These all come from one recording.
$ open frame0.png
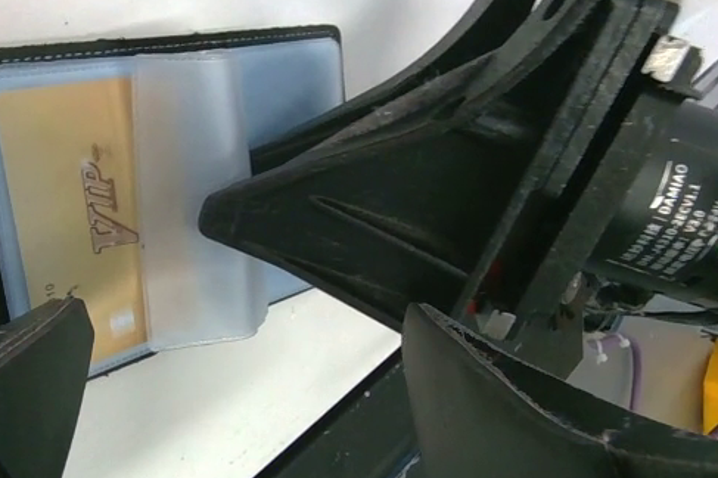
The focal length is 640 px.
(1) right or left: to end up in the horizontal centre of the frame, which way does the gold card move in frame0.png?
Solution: Right
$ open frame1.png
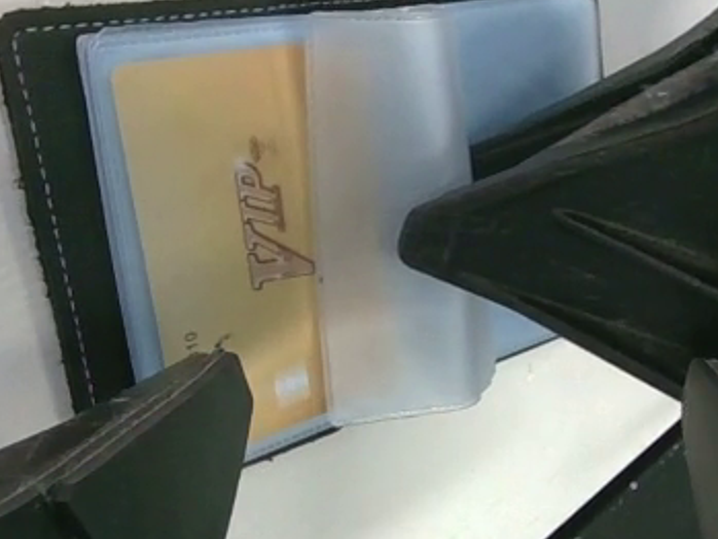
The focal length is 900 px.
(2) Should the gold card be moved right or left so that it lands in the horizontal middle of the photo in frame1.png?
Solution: Right
